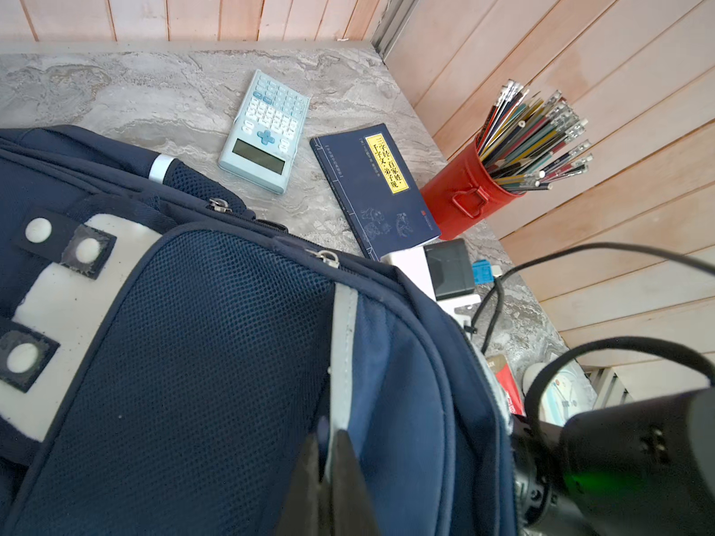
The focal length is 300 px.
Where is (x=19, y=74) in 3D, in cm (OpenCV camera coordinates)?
(-32.8, -17.6, 25.9)

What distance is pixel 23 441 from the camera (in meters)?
0.139

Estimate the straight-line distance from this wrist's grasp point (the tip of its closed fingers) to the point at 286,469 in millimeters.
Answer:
27

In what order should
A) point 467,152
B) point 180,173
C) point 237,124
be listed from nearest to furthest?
point 180,173 < point 237,124 < point 467,152

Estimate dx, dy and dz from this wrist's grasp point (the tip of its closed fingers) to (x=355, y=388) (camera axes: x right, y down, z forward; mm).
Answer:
(10, -16, 7)

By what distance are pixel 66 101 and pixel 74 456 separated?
1.070ft

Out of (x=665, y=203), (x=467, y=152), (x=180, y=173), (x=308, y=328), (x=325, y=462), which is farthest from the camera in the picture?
(x=665, y=203)

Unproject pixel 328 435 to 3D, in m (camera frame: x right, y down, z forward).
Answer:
(-0.009, 0.046, 0.087)

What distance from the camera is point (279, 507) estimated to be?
104 mm

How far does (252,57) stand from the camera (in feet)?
1.388

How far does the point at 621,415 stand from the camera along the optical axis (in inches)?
5.91

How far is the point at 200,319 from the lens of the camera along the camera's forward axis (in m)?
0.129

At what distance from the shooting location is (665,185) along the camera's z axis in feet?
1.547

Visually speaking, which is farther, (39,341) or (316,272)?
(39,341)

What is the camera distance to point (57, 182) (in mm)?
187

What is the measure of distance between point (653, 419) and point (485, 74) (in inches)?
22.54

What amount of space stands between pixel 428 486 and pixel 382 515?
0.054 feet

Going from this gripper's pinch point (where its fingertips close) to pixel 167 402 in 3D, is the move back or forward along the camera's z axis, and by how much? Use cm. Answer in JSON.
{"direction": "forward", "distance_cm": 2.5}

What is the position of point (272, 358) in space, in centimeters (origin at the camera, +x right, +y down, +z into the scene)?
(-3.7, 3.6, 12.4)

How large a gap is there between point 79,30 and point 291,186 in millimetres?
290

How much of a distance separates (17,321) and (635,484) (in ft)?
1.045

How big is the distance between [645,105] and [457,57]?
0.924 ft

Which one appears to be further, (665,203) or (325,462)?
(665,203)

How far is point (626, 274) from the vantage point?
0.535 meters

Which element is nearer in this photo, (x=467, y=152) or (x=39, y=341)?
(x=39, y=341)

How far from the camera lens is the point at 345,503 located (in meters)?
0.064

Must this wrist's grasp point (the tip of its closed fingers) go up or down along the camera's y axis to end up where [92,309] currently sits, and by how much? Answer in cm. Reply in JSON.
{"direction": "up", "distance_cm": 3.0}
